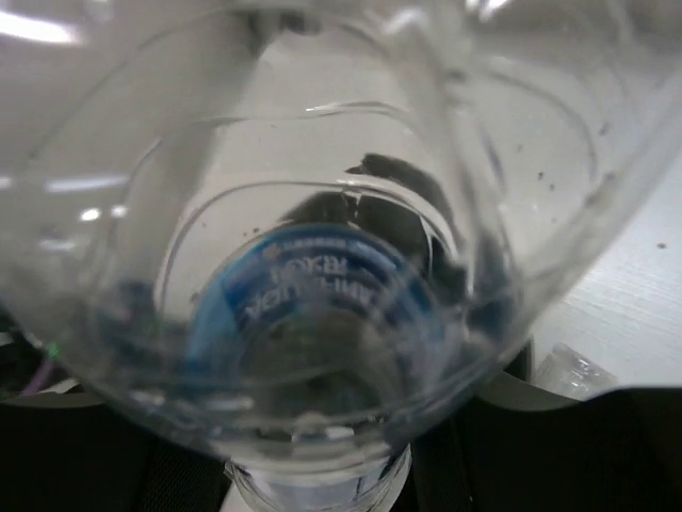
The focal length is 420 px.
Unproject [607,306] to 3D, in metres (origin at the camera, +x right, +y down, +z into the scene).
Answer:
(0.287, 0.048, 0.446)

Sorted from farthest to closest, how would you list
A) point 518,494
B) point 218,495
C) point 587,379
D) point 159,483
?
point 587,379 > point 218,495 > point 159,483 > point 518,494

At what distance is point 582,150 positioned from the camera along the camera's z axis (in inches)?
13.22

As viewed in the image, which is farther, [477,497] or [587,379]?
[587,379]

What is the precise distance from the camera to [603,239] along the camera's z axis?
46.0cm

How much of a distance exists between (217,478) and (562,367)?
1.539ft

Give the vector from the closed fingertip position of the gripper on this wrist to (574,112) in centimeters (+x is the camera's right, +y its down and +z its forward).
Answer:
(19.8, -13.9, 18.9)

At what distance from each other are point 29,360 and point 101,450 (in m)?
0.404

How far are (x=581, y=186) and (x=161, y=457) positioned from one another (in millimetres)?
366

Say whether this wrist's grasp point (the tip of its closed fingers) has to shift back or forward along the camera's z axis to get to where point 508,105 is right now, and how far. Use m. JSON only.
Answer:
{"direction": "forward", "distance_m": 0.198}

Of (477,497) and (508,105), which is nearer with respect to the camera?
(477,497)

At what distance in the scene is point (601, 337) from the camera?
0.443 meters

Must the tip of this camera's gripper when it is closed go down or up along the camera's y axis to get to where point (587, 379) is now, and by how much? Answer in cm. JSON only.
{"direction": "down", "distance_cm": 10.8}

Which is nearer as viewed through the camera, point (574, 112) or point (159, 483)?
point (159, 483)

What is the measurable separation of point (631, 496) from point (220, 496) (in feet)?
0.238

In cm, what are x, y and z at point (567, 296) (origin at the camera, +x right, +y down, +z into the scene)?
(25.4, 3.8, 46.5)

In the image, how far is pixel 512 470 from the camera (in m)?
0.033

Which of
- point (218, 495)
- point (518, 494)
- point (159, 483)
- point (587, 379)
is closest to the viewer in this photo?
point (518, 494)

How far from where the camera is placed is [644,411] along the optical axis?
0.033m

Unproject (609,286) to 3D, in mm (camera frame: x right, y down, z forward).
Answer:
(291, 26, 449)

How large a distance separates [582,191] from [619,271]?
166 millimetres

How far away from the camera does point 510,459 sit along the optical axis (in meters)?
0.032

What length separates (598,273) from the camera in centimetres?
45.6

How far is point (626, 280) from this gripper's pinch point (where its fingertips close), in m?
0.428

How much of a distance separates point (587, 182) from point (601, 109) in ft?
0.198

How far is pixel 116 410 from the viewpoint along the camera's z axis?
43mm

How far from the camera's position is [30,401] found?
34 millimetres
